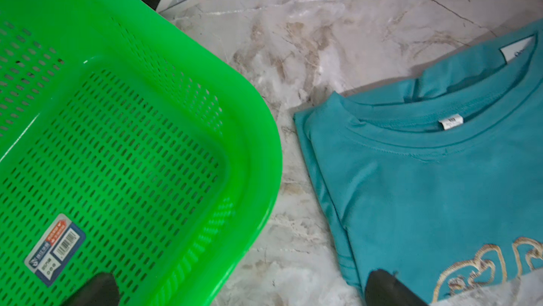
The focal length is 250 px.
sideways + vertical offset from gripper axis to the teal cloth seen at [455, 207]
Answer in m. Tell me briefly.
Move the gripper 0.181 m right and 0.060 m down.
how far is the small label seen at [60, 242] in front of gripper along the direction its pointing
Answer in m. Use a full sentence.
The forward distance from the fingertips along the tool axis to the small label seen at [60, 242] is 0.107 m.
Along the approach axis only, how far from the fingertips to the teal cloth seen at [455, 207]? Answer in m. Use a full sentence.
Measured along the approach axis, the fingertips are short of the teal cloth seen at [455, 207] by 0.106 m.
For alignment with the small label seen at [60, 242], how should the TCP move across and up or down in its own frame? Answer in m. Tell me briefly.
It's 0.171 m left and 0.100 m down.
